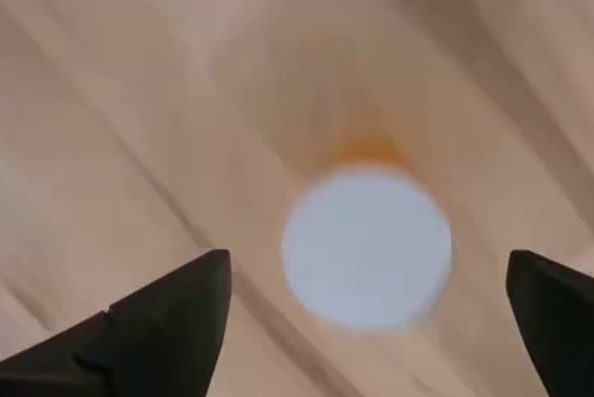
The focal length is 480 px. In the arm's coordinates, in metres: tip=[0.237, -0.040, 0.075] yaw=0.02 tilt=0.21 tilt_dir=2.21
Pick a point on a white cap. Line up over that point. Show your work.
White cap: at (367, 235)
Spot straight below the gripper: (378, 243)
Error right in the image ≈ -0.004 m
Error up in the image ≈ 0.002 m
Image right, in the arm's axes = (cos(yaw), sin(yaw)) = (cos(0.02), sin(0.02)) = (1.000, 0.020)
Image up, in the arm's axes = (-sin(yaw), cos(yaw)) = (-0.020, 1.000)
Move = error right · image right + error up · image up = -0.004 · (1.000, 0.020) + 0.002 · (-0.020, 1.000) = (-0.004, 0.002) m
Goal = tip + move = (0.237, -0.040) + (-0.004, 0.002) = (0.233, -0.038) m
Distance to move = √((-0.004)² + 0.002²) = 0.004 m
Lined up already (within 0.02 m)? 0.004 < 0.02, so yes
